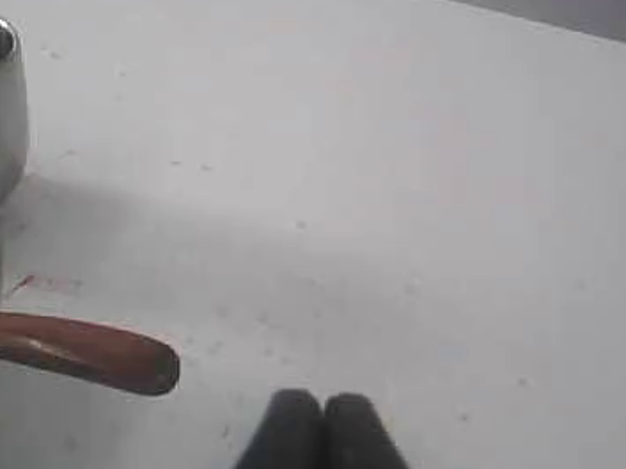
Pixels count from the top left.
further back: the wooden spoon at x=25, y=341 or pixel x=197, y=338: Pixel x=197, y=338.
pixel x=593, y=306 depth from viewpoint: 43.6 cm.
pixel x=412, y=318 to the wooden spoon at x=25, y=341 straight line: 20.3 cm.
pixel x=593, y=306 to pixel x=479, y=178 dist: 11.1 cm.
pixel x=479, y=178 z distance from camera: 51.3 cm.
3D dist pixel x=197, y=338 to pixel x=2, y=416: 8.3 cm.
pixel x=353, y=301 to pixel x=339, y=118 straight line: 17.0 cm.
pixel x=2, y=416 depth value: 31.8 cm.
